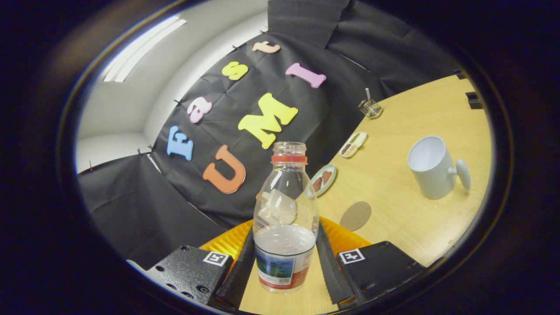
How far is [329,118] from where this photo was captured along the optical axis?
0.827m

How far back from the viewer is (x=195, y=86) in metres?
0.892

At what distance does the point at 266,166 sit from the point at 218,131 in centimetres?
44.1

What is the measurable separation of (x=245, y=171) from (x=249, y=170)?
0.104 feet

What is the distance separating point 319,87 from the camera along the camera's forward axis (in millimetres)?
812

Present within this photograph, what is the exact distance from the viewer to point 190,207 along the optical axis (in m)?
0.832

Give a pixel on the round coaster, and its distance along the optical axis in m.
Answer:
[355, 215], 0.291 m

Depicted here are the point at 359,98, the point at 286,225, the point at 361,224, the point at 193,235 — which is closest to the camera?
the point at 286,225

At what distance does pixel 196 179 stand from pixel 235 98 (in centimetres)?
73.8

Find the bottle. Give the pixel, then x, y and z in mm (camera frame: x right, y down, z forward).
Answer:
[285,218], at (1, 47, 98)

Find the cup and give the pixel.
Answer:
[431,168]

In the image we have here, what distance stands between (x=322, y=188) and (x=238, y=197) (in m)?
0.619

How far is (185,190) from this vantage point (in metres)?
0.913

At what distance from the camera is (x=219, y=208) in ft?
3.027

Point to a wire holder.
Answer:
[370,107]

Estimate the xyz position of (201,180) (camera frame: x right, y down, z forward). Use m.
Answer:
(-0.606, 0.154, 0.941)

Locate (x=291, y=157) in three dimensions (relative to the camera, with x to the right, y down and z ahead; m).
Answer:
(0.006, -0.005, 0.108)

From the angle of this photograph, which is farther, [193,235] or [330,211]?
[193,235]

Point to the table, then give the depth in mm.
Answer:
(393, 218), 185 mm

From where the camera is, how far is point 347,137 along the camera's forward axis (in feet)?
2.716

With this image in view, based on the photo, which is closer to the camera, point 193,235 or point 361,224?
point 361,224

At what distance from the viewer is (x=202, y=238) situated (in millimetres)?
717
